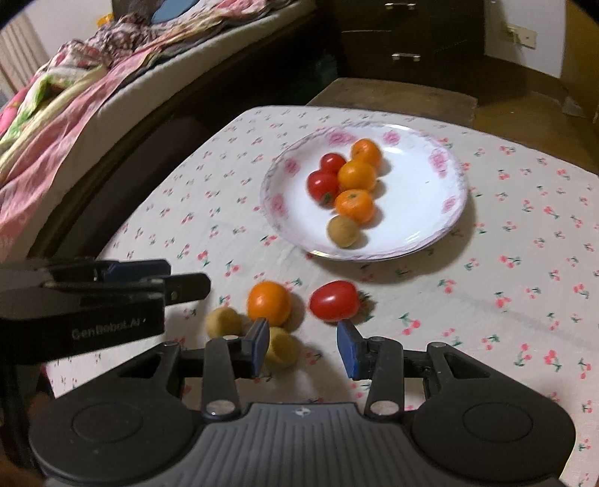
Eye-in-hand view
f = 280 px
Is the spot at pixel 358,355 more distant from the camera than 20 centimeters?

no

Measure how much further back the spot at pixel 364,247 is relative to the red tomato located at 333,301. Reply in plain English.

Something like 3.3 centimeters.

How far is the spot at pixel 189,342 from the white flowered plate located at 419,209? Reply in plain English.

I get 23.6 centimeters.

